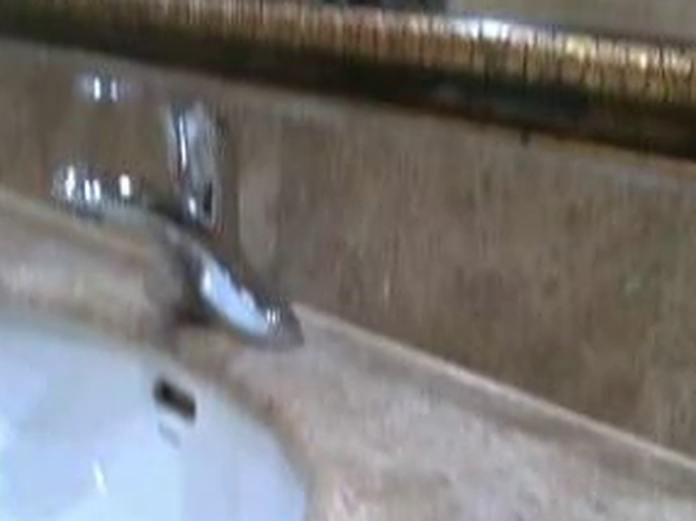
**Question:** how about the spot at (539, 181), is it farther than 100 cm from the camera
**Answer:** no

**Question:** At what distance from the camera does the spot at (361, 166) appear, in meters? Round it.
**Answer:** 0.61 m

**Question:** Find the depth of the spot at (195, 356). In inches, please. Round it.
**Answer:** 22 in

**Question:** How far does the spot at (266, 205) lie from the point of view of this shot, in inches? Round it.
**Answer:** 26 in

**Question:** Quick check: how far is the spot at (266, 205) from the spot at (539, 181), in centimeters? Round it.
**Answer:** 25 cm

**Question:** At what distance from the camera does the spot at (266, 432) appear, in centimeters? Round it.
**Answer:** 48 cm

